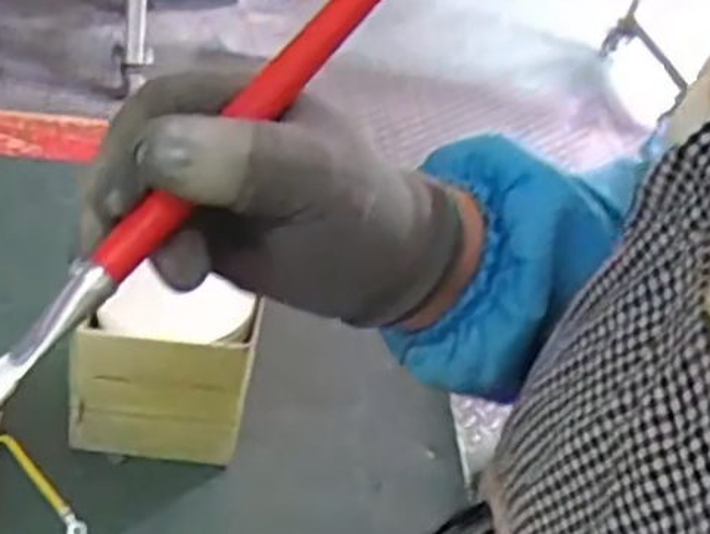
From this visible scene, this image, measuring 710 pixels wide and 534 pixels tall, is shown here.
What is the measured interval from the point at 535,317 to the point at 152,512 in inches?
12.07

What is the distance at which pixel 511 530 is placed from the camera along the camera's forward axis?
1.006ft

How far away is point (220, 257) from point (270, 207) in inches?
2.28

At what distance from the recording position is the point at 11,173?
0.813 metres

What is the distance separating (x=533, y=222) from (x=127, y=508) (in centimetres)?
33.3

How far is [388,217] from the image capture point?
1.071 ft

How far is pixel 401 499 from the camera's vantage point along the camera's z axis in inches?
24.30

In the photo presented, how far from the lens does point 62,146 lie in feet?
2.859

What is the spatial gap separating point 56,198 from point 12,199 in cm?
3.9

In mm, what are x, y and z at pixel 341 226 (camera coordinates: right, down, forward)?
(-5, -14, 315)

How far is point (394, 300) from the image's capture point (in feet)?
1.187

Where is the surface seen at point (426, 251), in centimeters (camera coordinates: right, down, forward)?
(2.5, -0.6, 34.8)

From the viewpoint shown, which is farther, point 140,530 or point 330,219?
point 140,530

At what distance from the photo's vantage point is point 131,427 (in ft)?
1.881

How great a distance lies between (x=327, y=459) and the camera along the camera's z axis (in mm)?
641

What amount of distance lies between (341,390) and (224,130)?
42.2 cm

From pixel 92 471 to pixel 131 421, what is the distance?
0.157ft

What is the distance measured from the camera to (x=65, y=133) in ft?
2.918

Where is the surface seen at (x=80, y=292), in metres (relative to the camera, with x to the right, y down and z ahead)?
(-0.087, 0.008, 0.289)
